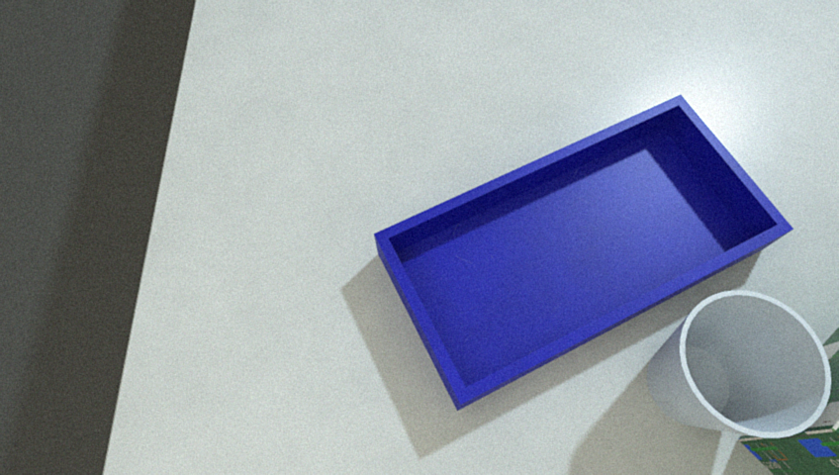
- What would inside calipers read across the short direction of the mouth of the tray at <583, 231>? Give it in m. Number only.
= 0.118
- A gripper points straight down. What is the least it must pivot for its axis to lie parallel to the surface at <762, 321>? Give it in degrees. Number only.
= 9
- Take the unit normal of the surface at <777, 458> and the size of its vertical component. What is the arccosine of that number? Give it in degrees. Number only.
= 90
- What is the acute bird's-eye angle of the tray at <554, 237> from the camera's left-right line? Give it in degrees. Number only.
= 27
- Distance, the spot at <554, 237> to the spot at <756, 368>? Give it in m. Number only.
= 0.161
